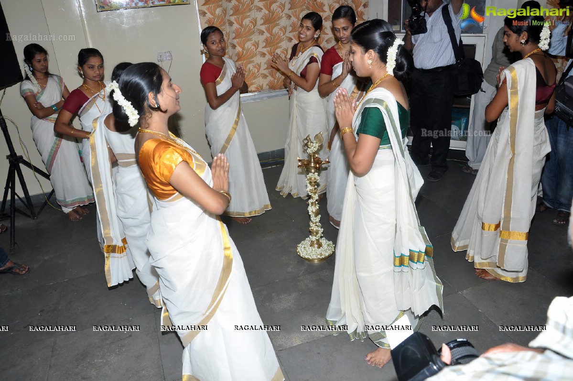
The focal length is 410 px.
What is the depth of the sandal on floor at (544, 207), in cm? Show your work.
Edges: (536, 211), (551, 207)
Actual size ~ 13.3 cm
Size in the image = sqrt((551 - 536)**2 + (211 - 207)**2) = 16 px
Depth = focal length * actual size / size in the image = 410 * 13.3 / 16 = 340.8 cm
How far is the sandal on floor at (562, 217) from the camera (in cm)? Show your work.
Edges: (553, 218), (569, 221)
Actual size ~ 12.6 cm
Size in the image = sqrt((569 - 553)**2 + (221 - 218)**2) = 16 px
Depth = focal length * actual size / size in the image = 410 * 12.6 / 16 = 322.9 cm
